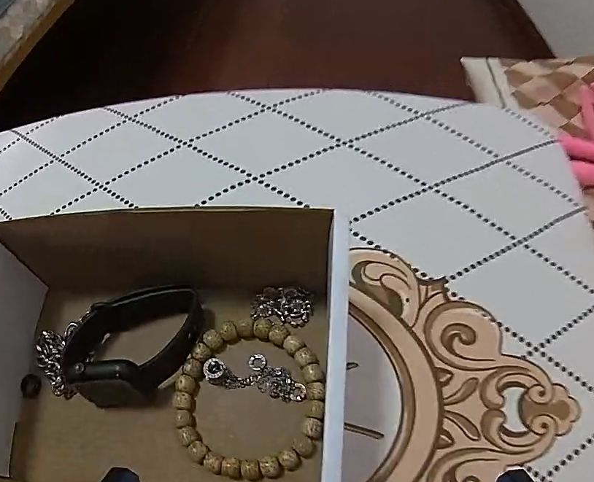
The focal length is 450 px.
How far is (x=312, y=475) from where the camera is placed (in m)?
0.18

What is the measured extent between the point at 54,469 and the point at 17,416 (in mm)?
39

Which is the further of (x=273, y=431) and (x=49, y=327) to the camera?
(x=49, y=327)

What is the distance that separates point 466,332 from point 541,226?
9.4cm

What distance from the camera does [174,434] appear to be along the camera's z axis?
194 millimetres

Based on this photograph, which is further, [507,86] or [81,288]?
[507,86]

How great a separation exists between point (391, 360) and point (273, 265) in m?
0.07

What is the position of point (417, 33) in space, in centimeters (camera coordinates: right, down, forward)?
(33.2, -62.5, 118.8)

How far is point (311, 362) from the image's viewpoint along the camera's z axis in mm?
204

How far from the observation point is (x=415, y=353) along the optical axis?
0.21 m

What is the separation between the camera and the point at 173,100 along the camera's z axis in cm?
33.1

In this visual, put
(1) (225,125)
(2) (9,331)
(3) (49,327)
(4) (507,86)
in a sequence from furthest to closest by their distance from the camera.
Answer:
1. (4) (507,86)
2. (1) (225,125)
3. (3) (49,327)
4. (2) (9,331)

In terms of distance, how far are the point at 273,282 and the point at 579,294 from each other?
0.574 ft

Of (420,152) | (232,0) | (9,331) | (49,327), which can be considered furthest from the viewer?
(232,0)

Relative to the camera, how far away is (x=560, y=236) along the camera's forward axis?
0.810 feet

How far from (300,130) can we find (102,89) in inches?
40.66

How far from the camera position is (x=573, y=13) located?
87.6 centimetres

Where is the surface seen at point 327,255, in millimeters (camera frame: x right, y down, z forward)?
(13, 6, 198)

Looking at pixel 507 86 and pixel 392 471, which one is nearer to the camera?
pixel 392 471

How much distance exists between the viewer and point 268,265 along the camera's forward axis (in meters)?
0.21

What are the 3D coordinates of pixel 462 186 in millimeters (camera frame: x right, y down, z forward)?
(102, -38, 269)

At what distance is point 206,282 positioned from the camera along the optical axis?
8.70 inches

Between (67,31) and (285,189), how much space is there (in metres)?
1.56
